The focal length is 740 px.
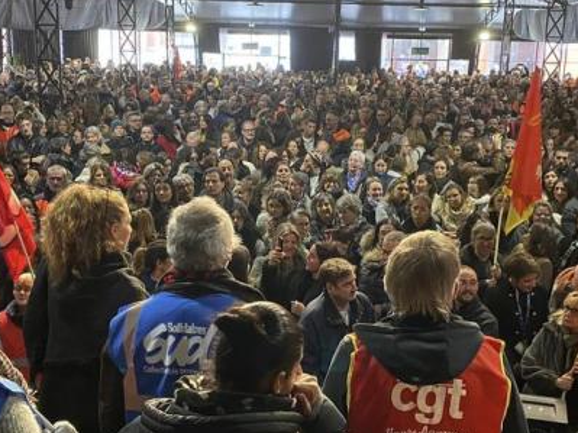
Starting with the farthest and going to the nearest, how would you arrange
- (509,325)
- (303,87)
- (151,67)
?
(151,67) → (303,87) → (509,325)

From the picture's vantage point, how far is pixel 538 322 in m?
5.14

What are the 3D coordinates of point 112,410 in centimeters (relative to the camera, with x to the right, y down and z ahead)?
(-58, 64, 247)

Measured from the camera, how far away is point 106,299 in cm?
277

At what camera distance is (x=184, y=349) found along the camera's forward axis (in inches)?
91.5

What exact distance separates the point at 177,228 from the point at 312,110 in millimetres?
13423

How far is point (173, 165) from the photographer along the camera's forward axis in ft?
30.2

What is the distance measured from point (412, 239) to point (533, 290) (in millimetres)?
3239

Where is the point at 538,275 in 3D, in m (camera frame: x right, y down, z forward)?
(1.70, 0.40, 5.04)

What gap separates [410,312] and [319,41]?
30916 mm

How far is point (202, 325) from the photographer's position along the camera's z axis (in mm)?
2321

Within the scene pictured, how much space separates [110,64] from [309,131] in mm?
14753

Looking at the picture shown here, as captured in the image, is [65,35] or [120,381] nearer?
[120,381]

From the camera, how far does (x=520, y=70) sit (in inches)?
1058

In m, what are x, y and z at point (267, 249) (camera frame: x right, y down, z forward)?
(-0.19, 0.29, 6.40)

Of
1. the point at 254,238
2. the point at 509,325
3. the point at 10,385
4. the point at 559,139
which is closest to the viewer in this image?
the point at 10,385

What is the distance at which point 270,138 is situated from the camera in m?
11.5

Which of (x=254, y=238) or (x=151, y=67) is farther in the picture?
(x=151, y=67)

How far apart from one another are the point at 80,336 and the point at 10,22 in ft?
40.0

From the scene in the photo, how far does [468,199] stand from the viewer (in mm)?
7359

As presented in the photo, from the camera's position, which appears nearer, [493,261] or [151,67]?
[493,261]

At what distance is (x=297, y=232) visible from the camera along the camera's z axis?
18.7ft

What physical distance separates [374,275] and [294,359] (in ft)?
11.9
